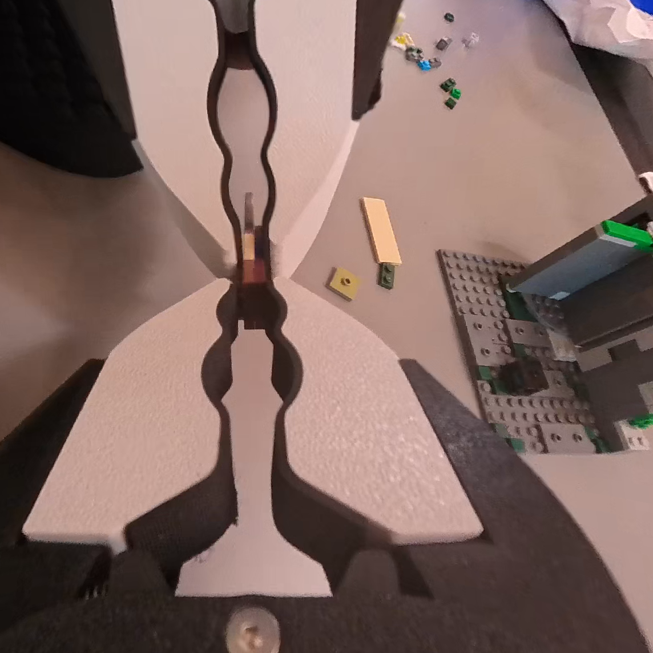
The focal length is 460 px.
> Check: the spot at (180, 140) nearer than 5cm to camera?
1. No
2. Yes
1.
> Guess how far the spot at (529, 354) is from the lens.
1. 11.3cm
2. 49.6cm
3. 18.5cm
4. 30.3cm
4.
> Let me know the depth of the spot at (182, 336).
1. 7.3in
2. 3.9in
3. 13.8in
2.
